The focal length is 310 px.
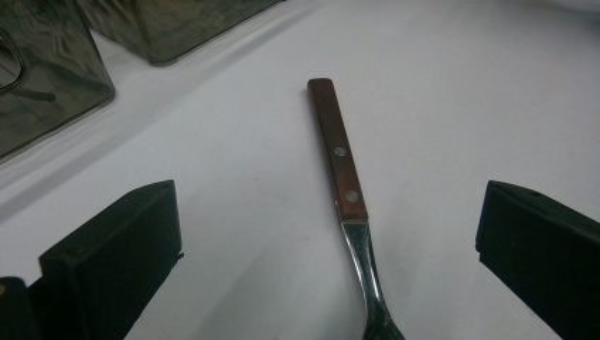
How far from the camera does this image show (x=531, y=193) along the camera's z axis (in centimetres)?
7.5

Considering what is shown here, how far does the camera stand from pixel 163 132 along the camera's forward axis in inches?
6.63

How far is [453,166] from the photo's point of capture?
0.173m

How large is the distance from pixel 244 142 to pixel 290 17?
0.145 metres

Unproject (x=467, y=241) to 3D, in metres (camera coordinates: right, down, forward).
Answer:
(0.080, 0.034, 0.145)

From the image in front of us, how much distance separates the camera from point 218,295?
0.395ft

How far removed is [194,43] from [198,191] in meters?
0.118

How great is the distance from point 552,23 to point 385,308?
1.129 feet

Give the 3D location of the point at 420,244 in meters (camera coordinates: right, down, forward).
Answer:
(0.056, 0.034, 0.142)

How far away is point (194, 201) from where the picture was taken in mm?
144

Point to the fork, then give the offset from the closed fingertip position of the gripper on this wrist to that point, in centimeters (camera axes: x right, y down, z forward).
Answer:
[338,149], offset (1.0, -1.8, 4.5)

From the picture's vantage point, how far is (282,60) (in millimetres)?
219

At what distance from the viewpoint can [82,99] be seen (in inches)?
6.43

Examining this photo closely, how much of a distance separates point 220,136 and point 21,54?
0.090 metres

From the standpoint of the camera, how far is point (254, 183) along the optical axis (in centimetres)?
15.4

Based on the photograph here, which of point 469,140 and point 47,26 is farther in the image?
point 469,140

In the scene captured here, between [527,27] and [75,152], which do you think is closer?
[75,152]

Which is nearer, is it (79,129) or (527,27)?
(79,129)
